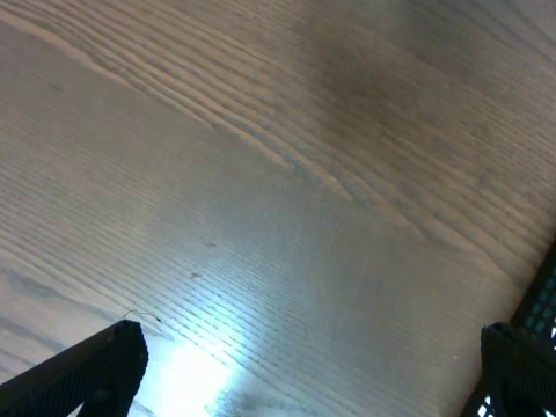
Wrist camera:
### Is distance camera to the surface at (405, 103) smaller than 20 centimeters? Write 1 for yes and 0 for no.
0

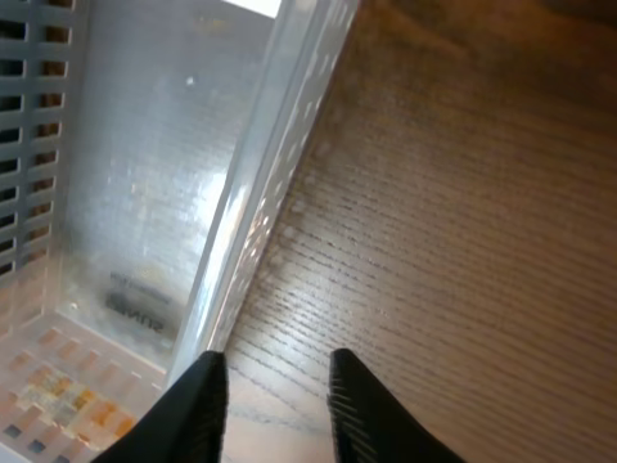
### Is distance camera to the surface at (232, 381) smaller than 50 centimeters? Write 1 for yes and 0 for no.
1

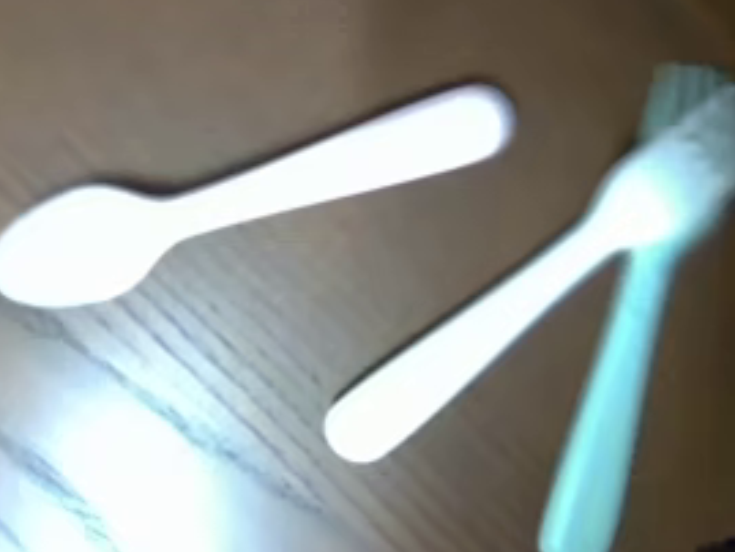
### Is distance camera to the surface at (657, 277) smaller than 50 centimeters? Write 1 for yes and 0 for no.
1

